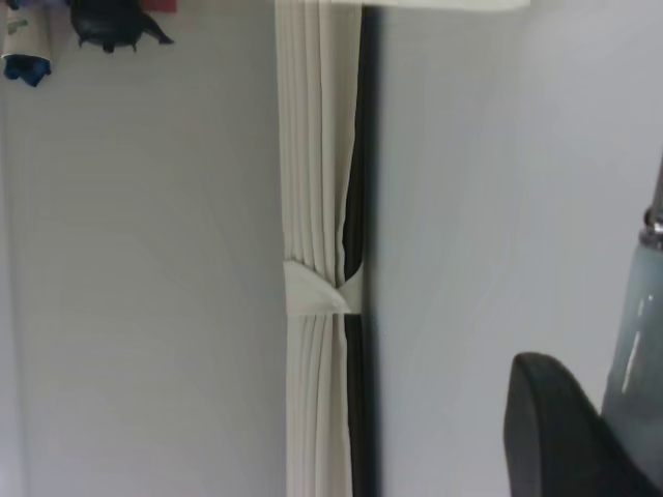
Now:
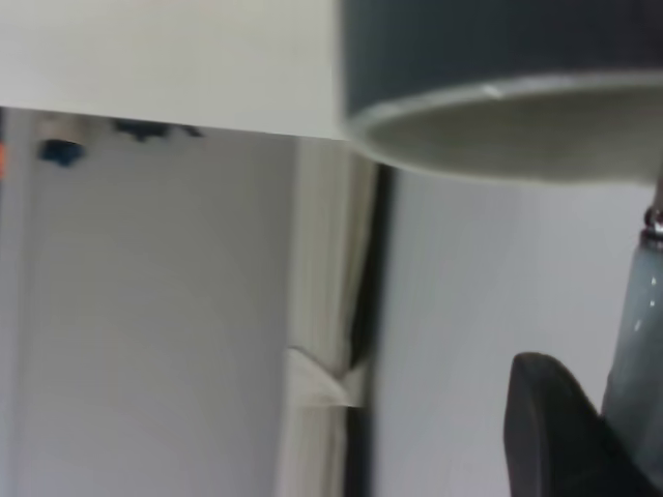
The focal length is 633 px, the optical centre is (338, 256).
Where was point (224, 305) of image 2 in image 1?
[213, 223]
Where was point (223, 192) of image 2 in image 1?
[201, 104]
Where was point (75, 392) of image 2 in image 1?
[69, 319]
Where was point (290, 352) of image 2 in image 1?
[286, 265]
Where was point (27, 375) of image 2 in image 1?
[19, 304]
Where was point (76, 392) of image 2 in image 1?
[71, 319]
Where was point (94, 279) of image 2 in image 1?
[77, 203]
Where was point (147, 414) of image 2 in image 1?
[145, 336]
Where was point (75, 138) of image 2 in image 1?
[40, 54]
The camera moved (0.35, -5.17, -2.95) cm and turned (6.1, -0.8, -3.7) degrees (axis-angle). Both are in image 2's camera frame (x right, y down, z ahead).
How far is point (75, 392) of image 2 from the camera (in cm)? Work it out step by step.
In image 1: (69, 319)
Lens distortion: small
Without the rotation = (69, 319) rotated by (-6.1, 0.8, 3.7) degrees = (70, 370)
Parallax in y = 370 − 392 = -22 px
Pixels from centre = 370 − 256 = 114 px
Depth = (focal length × move down − pixels from centre × move ahead) / parallax = (633 × (-5.17) − 114 × (-2.95)) / (-22) = (-3272.61 − (-336.3)) / (-22) = -2936.31 / (-22) = 133.5 cm
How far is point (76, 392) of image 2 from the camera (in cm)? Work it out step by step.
In image 1: (71, 319)
Lens distortion: small
Without the rotation = (71, 319) rotated by (-6.1, 0.8, 3.7) degrees = (72, 370)
Parallax in y = 370 − 392 = -22 px
Pixels from centre = 370 − 256 = 114 px
Depth = (focal length × move down − pixels from centre × move ahead) / parallax = (633 × (-5.17) − 114 × (-2.95)) / (-22) = (-3272.61 − (-336.3)) / (-22) = -2936.31 / (-22) = 133.5 cm
